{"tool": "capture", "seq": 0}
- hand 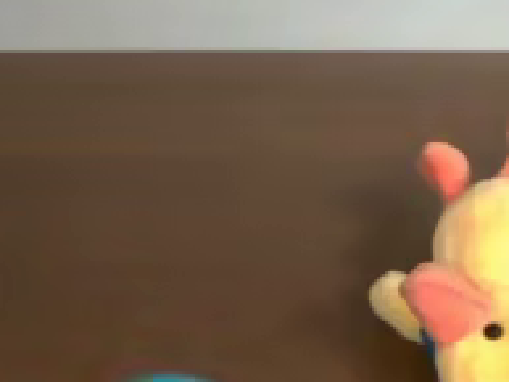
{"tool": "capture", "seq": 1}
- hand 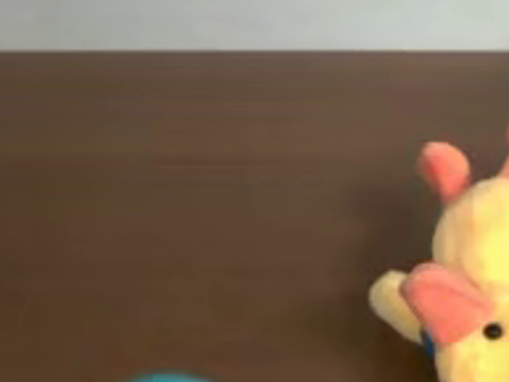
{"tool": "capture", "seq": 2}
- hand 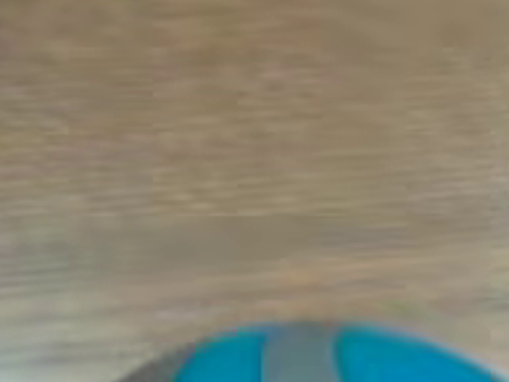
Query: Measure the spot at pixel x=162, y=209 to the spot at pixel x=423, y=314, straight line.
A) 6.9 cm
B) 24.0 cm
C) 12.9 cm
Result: A)
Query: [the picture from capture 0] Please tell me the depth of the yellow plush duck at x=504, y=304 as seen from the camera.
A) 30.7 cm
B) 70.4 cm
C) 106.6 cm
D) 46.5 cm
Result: A)
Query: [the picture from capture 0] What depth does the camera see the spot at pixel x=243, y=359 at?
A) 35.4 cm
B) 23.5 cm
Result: A)
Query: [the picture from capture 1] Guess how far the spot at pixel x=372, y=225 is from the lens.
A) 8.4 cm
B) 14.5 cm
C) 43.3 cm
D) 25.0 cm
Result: C)
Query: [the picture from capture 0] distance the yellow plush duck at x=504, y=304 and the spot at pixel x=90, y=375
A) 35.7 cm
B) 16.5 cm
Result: B)
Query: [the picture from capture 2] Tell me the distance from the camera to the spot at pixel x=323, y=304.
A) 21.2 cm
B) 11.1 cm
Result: A)
